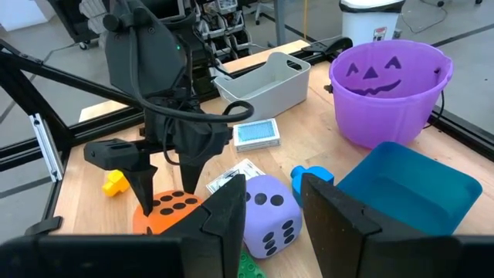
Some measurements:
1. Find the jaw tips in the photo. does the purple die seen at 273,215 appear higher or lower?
Lower.
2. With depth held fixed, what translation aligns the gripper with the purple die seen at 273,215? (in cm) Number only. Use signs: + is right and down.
[+2.0, +13.5]
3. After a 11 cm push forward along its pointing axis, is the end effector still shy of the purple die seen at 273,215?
Yes.
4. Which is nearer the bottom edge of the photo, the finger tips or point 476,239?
Point 476,239.
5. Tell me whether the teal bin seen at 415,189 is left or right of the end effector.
right
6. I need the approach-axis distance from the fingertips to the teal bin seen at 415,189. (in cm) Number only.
22.9
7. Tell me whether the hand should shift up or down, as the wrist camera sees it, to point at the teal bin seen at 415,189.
down
